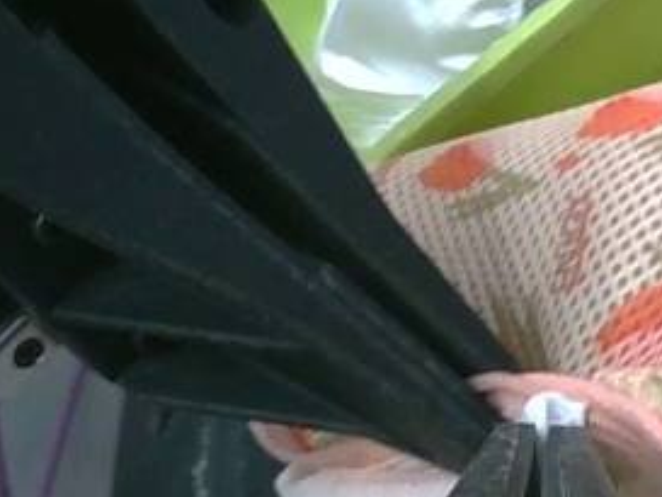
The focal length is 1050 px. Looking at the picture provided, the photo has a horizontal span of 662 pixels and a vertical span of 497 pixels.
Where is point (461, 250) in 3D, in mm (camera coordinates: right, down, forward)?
(27, 0, 217)

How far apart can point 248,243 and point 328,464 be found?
0.068 m

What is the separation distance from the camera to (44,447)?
0.553m

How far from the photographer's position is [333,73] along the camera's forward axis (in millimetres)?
409

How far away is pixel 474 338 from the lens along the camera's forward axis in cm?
16.2

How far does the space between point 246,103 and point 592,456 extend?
0.236ft

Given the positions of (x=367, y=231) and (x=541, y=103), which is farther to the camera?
(x=541, y=103)

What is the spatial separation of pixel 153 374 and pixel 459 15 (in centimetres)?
21.5

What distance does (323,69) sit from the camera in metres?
0.411

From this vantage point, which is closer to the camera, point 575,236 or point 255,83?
point 255,83

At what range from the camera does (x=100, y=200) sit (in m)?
0.152

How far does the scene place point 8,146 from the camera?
14.8cm

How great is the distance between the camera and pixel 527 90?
27.0 cm

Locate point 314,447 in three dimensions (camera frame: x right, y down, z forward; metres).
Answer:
(-0.003, 0.039, 0.210)

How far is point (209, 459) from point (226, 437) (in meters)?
0.011

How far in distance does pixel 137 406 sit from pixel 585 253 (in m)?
0.352

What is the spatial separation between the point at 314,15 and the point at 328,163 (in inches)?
13.87

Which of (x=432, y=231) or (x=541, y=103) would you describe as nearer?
(x=432, y=231)

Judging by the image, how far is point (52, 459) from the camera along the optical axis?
537 millimetres

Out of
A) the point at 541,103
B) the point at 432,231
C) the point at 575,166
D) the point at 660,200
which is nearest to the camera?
the point at 660,200

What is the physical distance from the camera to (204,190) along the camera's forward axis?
0.508 ft

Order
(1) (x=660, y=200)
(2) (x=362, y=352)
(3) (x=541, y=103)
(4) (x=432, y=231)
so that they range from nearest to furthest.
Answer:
(2) (x=362, y=352) < (1) (x=660, y=200) < (4) (x=432, y=231) < (3) (x=541, y=103)

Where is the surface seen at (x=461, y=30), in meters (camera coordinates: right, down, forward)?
(0.046, -0.076, 0.371)
